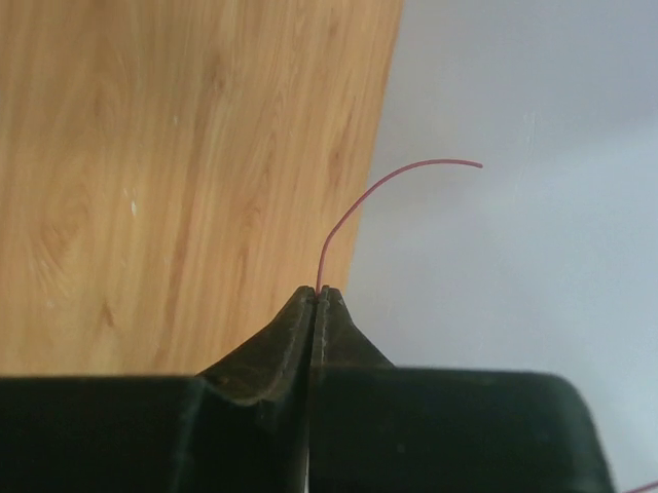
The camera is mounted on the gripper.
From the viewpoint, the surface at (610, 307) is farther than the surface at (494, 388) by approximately five hundred ninety-two millimetres.
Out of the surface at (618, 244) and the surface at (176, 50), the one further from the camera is the surface at (618, 244).
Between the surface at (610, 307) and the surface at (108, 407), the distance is seven hundred twenty-nine millimetres.
